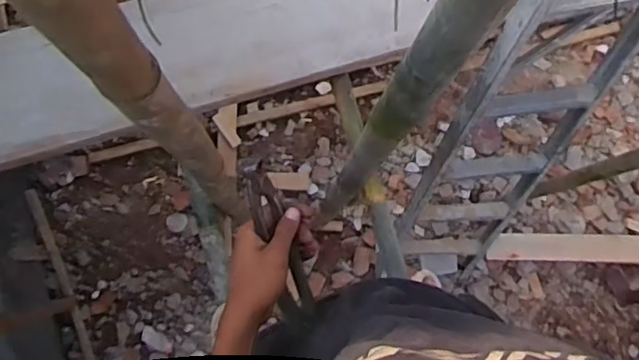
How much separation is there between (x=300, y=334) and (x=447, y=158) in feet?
5.07

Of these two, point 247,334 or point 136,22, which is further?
point 136,22

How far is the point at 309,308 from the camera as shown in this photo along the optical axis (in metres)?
0.66

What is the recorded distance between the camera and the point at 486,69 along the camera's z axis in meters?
1.64

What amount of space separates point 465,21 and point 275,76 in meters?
0.94

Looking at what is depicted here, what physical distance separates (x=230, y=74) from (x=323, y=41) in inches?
9.34

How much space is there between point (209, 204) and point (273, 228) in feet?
2.89

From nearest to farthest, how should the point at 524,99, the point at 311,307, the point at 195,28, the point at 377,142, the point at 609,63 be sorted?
the point at 311,307
the point at 377,142
the point at 195,28
the point at 609,63
the point at 524,99

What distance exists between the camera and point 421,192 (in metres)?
2.38

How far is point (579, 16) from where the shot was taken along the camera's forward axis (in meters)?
1.59

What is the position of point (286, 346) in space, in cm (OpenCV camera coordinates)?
(-3.5, 17.8, 65.3)

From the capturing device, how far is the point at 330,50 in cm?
149.4

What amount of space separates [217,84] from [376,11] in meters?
0.43

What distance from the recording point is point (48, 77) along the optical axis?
1473 millimetres

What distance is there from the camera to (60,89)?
1.50 metres

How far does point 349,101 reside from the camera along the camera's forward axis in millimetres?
1618

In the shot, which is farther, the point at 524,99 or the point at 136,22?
the point at 524,99

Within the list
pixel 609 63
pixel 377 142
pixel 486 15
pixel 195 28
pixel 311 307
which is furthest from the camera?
pixel 609 63

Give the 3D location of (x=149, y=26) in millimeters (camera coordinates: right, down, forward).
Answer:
(-385, -347, 1383)

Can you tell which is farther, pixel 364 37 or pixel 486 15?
pixel 364 37

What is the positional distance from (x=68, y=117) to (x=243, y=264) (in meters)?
1.12

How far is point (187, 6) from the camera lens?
1.40 metres

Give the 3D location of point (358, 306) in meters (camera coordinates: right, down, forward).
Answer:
(0.041, 0.130, 0.630)
